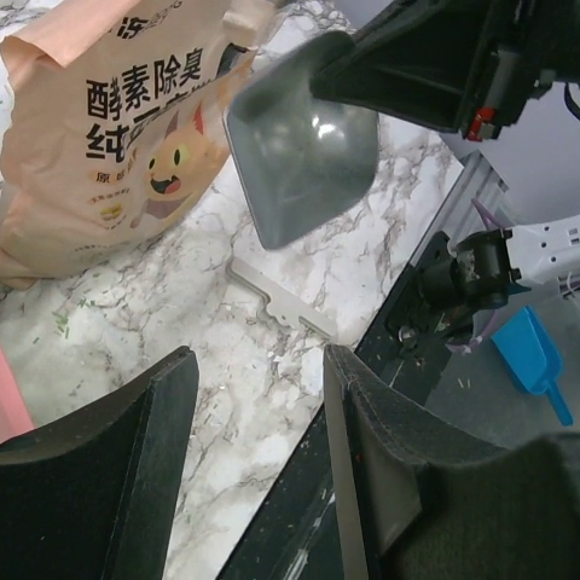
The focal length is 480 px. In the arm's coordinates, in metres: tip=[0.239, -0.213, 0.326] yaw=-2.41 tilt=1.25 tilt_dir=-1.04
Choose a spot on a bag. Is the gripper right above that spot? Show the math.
Bag: at (123, 85)
Going straight down, the gripper lands at: (87, 417)
Gap right in the image ≈ -0.036 m (measured in the arm's xy plane; from this camera angle, the point appears right of the landing spot)
Gap up in the image ≈ 0.164 m
Image right, in the arm's axes = (cos(yaw), sin(yaw)) = (cos(-2.41), sin(-2.41)) = (-0.744, -0.668)
Image up, in the arm's axes = (-sin(yaw), cos(yaw)) = (0.668, -0.744)
Move = gap right * image right + gap up * image up = -0.036 * (-0.744, -0.668) + 0.164 * (0.668, -0.744) = (0.136, -0.098) m
Target = tip + move = (0.239, -0.213) + (0.136, -0.098) = (0.375, -0.311) m
Length of the move = sqrt(0.136^2 + (-0.098)^2) = 0.168 m
Lined up (within 0.02 m)? 0.168 >= 0.02, so no
